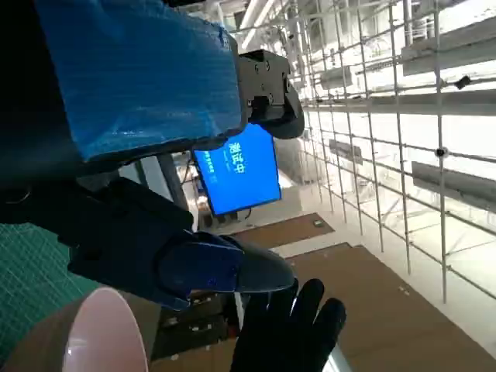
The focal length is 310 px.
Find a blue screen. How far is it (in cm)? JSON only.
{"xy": [236, 172], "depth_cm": 134.1}
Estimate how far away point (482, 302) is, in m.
2.643
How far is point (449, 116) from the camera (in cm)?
259.4
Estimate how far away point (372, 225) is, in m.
4.140
